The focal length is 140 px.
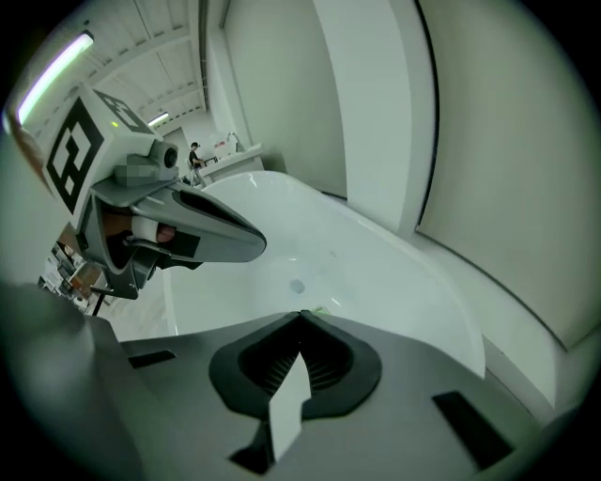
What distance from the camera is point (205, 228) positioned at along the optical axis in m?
0.08

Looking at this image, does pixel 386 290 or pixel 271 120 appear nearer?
pixel 386 290

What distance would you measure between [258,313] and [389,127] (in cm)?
90.1

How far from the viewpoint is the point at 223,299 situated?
713 millimetres

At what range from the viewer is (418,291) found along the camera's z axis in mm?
294

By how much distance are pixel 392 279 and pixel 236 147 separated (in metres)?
1.57

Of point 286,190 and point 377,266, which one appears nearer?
point 377,266

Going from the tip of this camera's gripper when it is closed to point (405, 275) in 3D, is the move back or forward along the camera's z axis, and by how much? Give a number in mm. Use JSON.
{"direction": "forward", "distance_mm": 220}

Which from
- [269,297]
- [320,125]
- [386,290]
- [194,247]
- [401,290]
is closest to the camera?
[194,247]

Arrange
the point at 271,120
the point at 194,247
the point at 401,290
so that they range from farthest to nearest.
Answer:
the point at 271,120, the point at 401,290, the point at 194,247

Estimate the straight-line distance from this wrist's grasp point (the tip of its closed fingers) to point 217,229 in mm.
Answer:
83

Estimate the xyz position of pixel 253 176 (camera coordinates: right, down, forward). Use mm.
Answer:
(-311, -413, 811)

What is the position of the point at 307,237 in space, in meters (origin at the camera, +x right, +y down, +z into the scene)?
(0.025, -0.026, 0.731)

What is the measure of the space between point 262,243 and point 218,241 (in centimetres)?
3.7

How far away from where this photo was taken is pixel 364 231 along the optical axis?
1.320ft

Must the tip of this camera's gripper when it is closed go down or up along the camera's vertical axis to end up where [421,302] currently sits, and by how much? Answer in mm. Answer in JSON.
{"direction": "down", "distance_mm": 100}

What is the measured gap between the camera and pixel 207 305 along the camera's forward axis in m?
0.63

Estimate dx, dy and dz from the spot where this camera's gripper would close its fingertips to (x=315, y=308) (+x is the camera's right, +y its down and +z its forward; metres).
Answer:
(0.072, 0.275, 0.554)

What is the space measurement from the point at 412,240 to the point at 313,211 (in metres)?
0.41

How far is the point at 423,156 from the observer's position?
0.26 meters

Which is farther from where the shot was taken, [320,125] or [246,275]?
[246,275]

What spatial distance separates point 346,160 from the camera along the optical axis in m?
0.39

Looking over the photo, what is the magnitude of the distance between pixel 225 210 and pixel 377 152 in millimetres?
371

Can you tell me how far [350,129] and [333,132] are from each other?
277 mm

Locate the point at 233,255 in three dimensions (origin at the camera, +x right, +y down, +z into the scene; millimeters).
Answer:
(-55, 10, 106)

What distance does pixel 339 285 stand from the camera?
0.65 metres

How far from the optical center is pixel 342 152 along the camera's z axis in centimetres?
56.1
